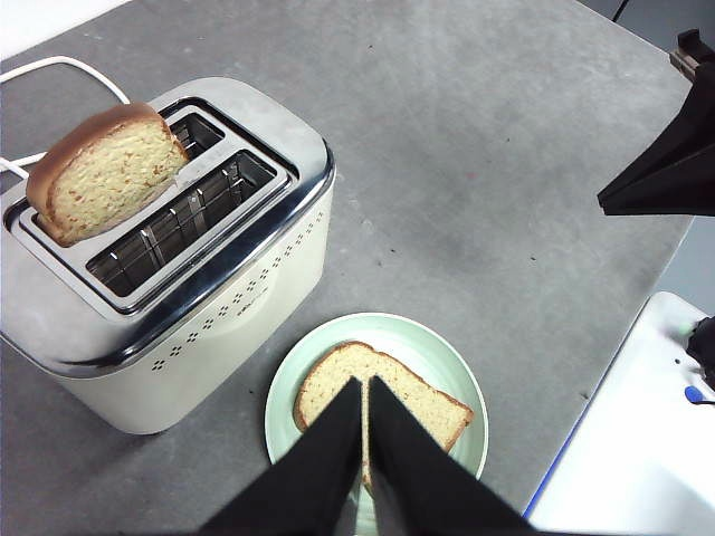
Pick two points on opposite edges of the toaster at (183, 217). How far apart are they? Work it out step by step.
True span ≈ 25.0 cm
Opposite edges: (36, 365), (289, 112)
Span in pixels = √((289 - 36)² + (365 - 112)²) = 358 px
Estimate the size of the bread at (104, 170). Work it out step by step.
True span ≈ 10.5 cm
Opposite edges: (38, 223), (165, 123)
Span in pixels = √((165 - 38)² + (223 - 123)²) = 162 px
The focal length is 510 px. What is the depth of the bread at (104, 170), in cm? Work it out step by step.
Depth = focal length × true span / span in pixels = 510 × 10.5 / 162 = 33.1 cm
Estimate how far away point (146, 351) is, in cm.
30.8
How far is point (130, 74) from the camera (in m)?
0.663
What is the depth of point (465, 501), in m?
0.072
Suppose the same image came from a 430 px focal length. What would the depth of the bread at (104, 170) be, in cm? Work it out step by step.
Depth = focal length × true span / span in pixels = 430 × 10.5 / 162 = 27.9 cm
